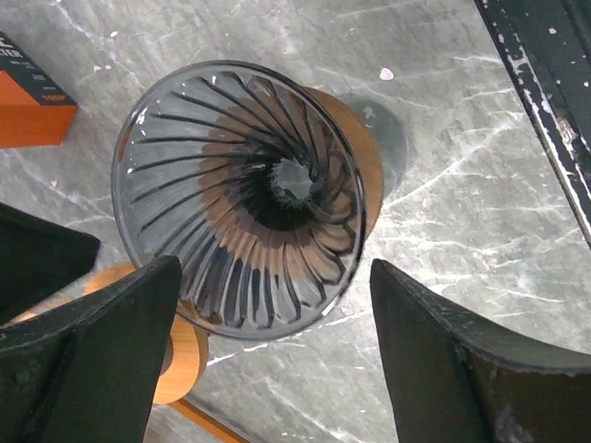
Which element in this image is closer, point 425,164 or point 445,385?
point 445,385

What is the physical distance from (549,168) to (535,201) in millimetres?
25

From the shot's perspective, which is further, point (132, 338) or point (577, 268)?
point (577, 268)

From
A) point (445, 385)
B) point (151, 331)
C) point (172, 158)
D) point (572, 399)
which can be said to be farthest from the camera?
point (172, 158)

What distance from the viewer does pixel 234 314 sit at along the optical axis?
17.8 cm

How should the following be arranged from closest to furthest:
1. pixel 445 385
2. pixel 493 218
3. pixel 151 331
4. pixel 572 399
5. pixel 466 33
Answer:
pixel 572 399 < pixel 445 385 < pixel 151 331 < pixel 466 33 < pixel 493 218

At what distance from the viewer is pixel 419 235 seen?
0.333m

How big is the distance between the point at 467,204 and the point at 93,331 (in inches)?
11.33

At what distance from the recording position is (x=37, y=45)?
0.426 meters

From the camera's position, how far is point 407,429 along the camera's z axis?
0.119 metres

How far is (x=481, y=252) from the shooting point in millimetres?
319

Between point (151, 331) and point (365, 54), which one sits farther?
point (365, 54)

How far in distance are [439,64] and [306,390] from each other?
320 mm

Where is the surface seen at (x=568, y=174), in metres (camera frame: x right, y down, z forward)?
(0.189, -0.033, 0.285)

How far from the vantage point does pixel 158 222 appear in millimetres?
187

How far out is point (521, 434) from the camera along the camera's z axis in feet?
0.210

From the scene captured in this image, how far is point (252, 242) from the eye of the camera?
207 millimetres

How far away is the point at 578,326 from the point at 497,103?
0.581 feet

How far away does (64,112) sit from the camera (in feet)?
1.366

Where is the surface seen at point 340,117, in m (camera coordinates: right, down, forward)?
(0.021, -0.047, 0.187)

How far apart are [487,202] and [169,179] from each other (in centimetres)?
23.5

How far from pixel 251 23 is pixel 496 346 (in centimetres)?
32.9

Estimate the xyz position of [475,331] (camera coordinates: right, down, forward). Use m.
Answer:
(0.039, 0.024, 0.090)
